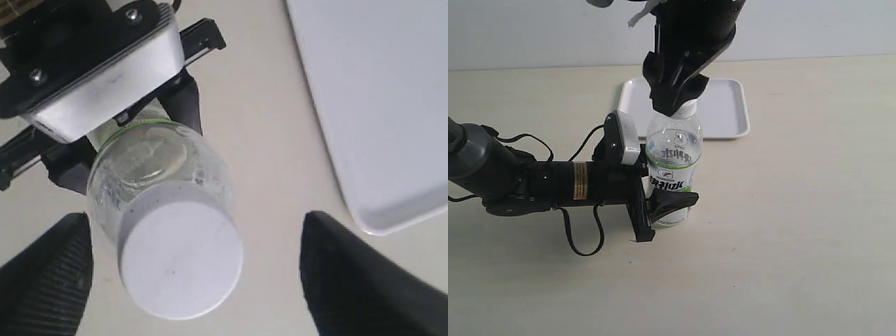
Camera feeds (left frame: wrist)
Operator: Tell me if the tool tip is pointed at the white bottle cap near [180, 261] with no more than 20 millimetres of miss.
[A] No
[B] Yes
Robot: B
